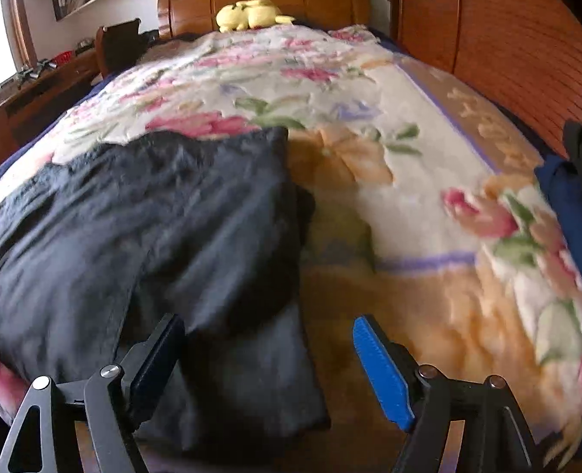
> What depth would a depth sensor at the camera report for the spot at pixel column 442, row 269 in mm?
197
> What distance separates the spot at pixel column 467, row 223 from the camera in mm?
231
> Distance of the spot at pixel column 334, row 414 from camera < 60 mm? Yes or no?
no
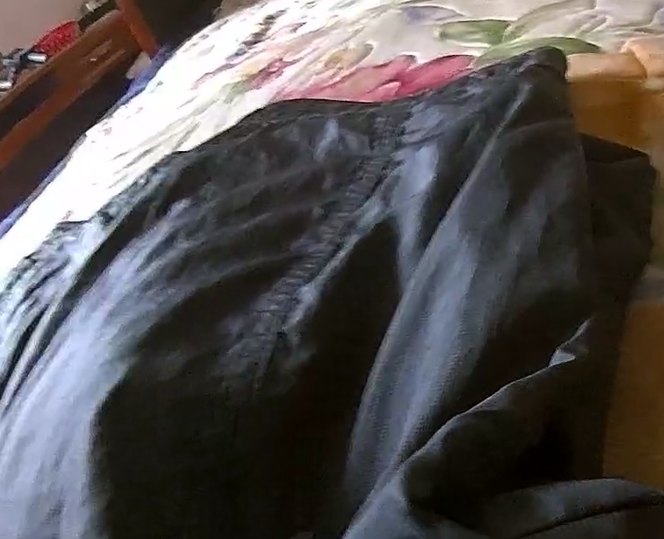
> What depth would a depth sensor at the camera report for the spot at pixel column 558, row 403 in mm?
108
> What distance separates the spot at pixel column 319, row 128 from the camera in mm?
304
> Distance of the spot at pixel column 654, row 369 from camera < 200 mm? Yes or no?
yes
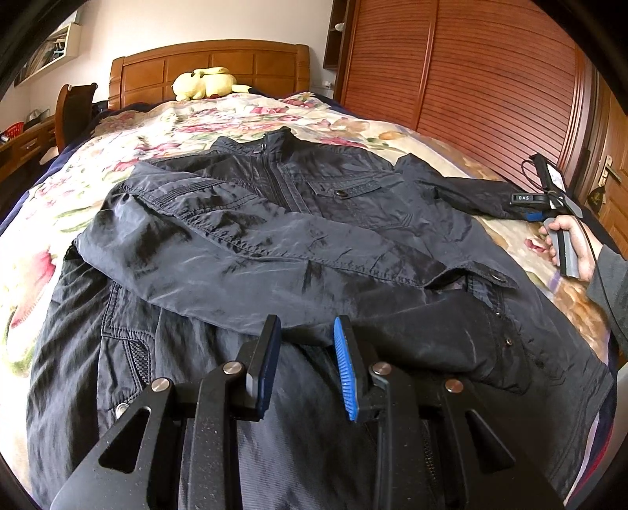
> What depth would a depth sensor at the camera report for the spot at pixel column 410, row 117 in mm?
904
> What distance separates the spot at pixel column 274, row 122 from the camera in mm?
733
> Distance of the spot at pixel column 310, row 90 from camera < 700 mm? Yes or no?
no
